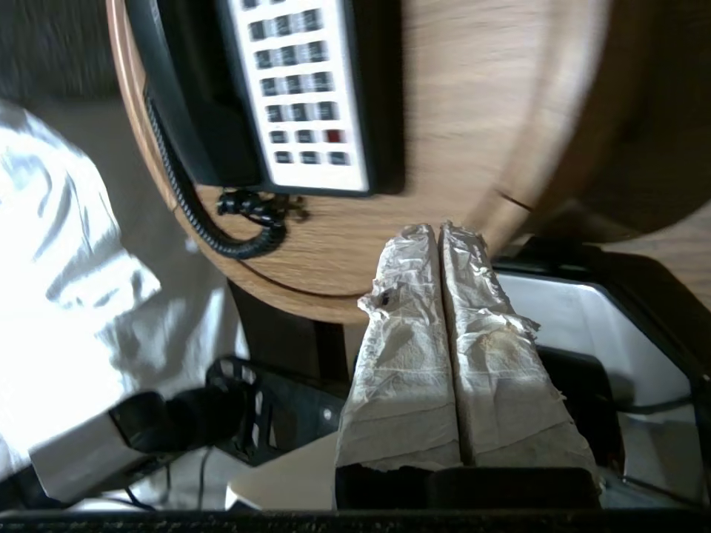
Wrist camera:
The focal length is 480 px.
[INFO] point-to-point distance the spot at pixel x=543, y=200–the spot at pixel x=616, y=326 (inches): 15.0
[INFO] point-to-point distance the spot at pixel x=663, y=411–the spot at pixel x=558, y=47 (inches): 20.2
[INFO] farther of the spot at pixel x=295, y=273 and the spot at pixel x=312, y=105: spot at pixel x=295, y=273
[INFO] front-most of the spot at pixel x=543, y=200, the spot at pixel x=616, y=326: spot at pixel x=543, y=200
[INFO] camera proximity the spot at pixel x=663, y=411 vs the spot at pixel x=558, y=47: spot at pixel x=558, y=47
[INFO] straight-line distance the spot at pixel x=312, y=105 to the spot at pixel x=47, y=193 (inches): 21.7
